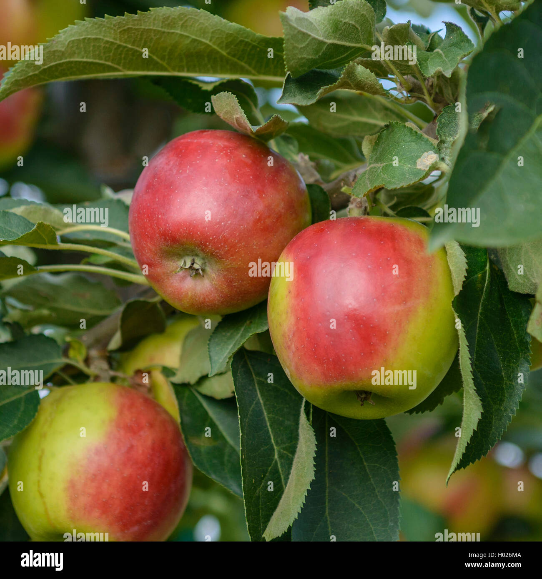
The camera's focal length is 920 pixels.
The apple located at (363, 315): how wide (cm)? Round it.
Around 7 centimetres
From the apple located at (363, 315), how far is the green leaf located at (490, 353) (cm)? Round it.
Around 5 centimetres
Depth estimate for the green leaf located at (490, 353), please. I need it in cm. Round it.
Around 33 centimetres
